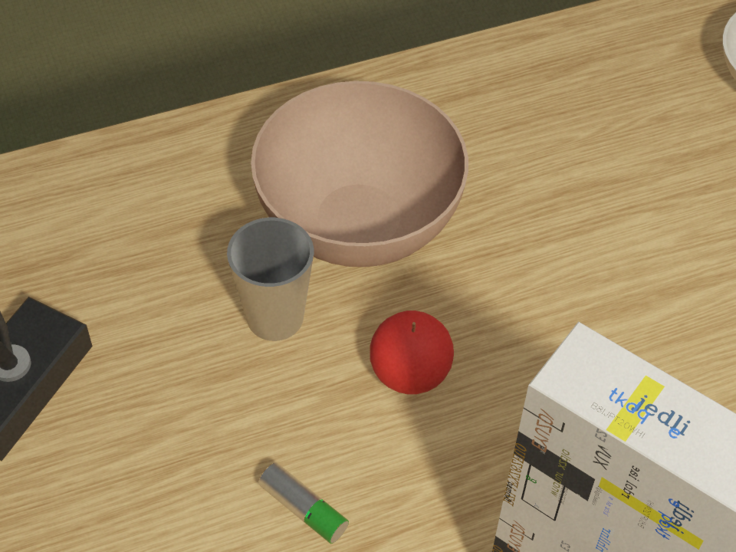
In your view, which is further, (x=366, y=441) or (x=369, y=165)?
(x=369, y=165)

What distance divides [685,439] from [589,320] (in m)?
0.39

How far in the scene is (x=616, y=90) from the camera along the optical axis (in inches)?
48.22

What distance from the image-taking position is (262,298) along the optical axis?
3.274 ft

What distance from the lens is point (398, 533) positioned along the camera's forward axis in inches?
37.91

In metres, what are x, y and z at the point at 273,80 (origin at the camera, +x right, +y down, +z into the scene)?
(-0.173, -0.357, 2.433)

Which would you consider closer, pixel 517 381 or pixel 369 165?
pixel 517 381

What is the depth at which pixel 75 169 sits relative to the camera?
1159 mm

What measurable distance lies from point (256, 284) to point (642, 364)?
0.35 metres

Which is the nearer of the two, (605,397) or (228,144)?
(605,397)

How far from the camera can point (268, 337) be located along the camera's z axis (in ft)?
3.46

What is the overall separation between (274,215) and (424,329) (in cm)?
15.0

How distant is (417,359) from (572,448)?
0.27 meters

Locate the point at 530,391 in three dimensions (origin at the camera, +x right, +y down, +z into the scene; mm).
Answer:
(87, 62, 715)

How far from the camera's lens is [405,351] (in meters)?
0.99

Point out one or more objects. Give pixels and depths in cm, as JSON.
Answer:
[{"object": "bowl", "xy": [361, 170], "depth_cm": 115.3}, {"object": "cup", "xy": [271, 263], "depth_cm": 105.2}]

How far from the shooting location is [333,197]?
1.14 metres

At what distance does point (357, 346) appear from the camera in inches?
41.57
